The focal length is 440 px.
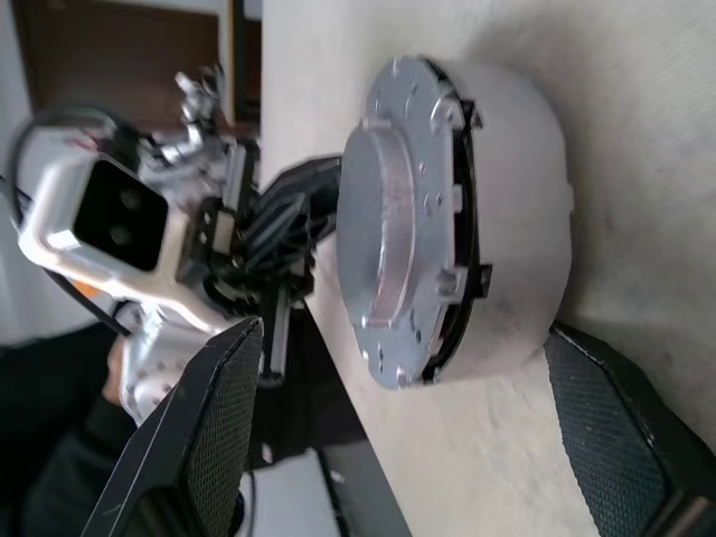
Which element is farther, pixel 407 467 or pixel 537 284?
pixel 407 467

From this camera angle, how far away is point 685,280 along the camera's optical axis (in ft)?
0.254

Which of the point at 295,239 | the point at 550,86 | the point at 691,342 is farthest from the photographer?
the point at 295,239

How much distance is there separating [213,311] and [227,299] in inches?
0.41

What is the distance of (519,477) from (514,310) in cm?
6.3

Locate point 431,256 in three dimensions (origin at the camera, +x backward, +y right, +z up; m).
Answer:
(-0.086, 0.015, 0.001)

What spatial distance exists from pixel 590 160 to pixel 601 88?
14 millimetres

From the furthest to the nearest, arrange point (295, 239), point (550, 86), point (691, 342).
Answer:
point (295, 239)
point (550, 86)
point (691, 342)

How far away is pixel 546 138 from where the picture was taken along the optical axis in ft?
0.278

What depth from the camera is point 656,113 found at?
0.080 meters

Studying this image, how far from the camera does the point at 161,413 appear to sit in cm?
6.8

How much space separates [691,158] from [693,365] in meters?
0.036

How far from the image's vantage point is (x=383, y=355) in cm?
10.8

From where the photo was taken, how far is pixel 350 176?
0.396 ft

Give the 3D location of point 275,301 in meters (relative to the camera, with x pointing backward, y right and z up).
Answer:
(-0.192, -0.034, -0.016)

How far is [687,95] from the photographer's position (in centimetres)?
7.4

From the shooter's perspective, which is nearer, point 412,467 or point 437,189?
point 437,189

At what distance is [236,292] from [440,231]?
132 millimetres

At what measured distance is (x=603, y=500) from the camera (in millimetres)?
74

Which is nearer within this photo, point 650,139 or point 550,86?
point 650,139

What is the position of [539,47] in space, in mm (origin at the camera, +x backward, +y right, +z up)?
(-105, 44, 52)

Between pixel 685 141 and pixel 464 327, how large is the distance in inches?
1.96

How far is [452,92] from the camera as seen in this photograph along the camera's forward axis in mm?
82
